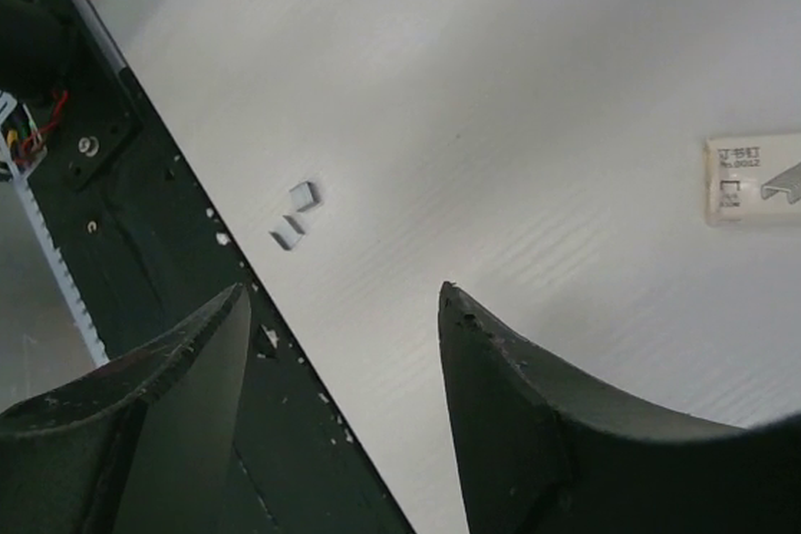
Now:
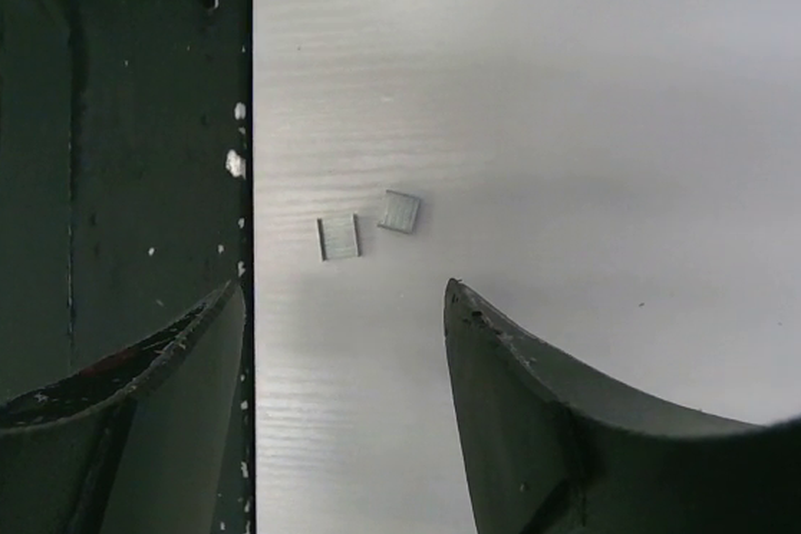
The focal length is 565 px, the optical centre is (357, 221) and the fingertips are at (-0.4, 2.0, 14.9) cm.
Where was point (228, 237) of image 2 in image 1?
[240, 276]
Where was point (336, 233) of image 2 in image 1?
[285, 232]
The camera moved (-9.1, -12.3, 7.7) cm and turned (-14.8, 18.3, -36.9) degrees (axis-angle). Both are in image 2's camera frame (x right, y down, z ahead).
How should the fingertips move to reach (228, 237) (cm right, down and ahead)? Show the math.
In image 1: (240, 276)
Lens distortion: small
Without the rotation = (240, 276) rotated by (14.8, -18.3, 36.9) degrees = (76, -23)
Disparity in y = -23 − 237 = -260 px
Pixels from centre = -23 − 221 = -244 px
Depth = (focal length × move down − pixels from centre × move ahead) / disparity = (565 × (-12.3) − (-244) × 7.7) / (-260) = (-6949.5 − (-1878.8)) / (-260) = -5070.7 / (-260) = 19.5 cm
Right of the camera = (x − centre x) × depth / focal length = (228 − 357) × 19.5 / 565 = -4.5 cm
Down from the camera = (y − centre y) × depth / focal length = (237 − 221) × 19.5 / 565 = 0.6 cm
Offset = (right, down, depth) − fingertips = (-4.5, 0.6, 19.5) − (-0.4, 2.0, 14.9) = (-4.1, -1.4, 4.6) cm
Would the fingertips close on that exact spot? no
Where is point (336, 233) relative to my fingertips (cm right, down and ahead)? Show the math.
In image 1: (285, 232)
Lens distortion: small
Without the rotation = (285, 232) rotated by (14.8, -18.3, 36.9) degrees = (152, -28)
Disparity in y = -28 − 233 = -261 px
Pixels from centre = -28 − 221 = -249 px
Depth = (focal length × move down − pixels from centre × move ahead) / disparity = (565 × (-12.3) − (-249) × 7.7) / (-261) = (-6949.5 − (-1917.3)) / (-261) = -5032.2 / (-261) = 19.3 cm
Right of the camera = (x − centre x) × depth / focal length = (336 − 357) × 19.3 / 565 = -0.7 cm
Down from the camera = (y − centre y) × depth / focal length = (233 − 221) × 19.3 / 565 = 0.4 cm
Offset = (right, down, depth) − fingertips = (-0.7, 0.4, 19.3) − (-0.4, 2.0, 14.9) = (-0.3, -1.6, 4.4) cm
Would the fingertips close on that exact spot? no
